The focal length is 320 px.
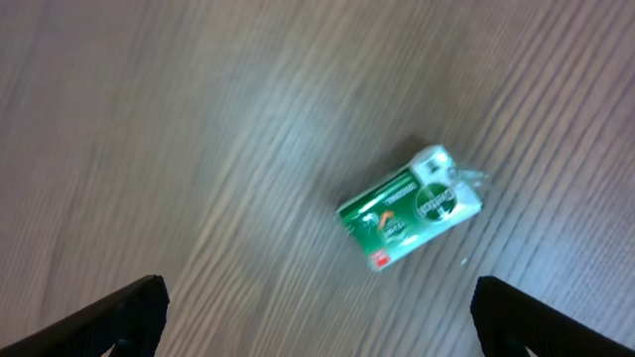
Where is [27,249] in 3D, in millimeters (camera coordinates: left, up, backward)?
(272, -69, -302)

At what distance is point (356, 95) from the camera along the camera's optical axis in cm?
25.0

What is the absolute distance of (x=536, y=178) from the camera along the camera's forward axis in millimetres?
239

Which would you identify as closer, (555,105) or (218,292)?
(555,105)

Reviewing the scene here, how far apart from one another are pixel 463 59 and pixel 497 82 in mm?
30

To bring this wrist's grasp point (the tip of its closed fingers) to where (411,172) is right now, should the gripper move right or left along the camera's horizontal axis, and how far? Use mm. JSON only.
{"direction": "right", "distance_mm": 67}

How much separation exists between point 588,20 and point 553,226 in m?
0.15

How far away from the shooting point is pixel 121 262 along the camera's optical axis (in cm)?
29.1

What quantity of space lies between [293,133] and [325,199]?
0.06 metres

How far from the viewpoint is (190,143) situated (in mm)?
272

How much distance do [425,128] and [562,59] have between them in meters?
0.11

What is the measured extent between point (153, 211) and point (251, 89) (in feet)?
0.45

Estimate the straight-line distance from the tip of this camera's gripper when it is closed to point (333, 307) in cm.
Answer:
19.1

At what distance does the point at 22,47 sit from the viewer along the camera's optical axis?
0.28m

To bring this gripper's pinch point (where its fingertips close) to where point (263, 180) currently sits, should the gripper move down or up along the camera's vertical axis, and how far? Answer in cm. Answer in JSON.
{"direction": "up", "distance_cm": 3.2}

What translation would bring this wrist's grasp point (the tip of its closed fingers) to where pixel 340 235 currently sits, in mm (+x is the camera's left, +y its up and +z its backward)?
(-22, -13, -168)

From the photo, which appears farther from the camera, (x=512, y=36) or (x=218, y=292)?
(x=218, y=292)

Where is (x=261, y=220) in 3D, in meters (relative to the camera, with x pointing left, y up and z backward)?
(0.045, -0.037, -0.270)

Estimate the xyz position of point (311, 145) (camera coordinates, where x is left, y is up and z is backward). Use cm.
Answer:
(0.3, 2.6, -25.9)

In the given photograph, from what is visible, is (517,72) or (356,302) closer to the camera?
(517,72)

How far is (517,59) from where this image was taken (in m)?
0.23

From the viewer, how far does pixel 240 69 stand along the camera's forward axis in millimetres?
260

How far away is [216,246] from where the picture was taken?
27.8 cm

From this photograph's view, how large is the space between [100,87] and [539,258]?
386mm

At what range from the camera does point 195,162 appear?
27.3 cm
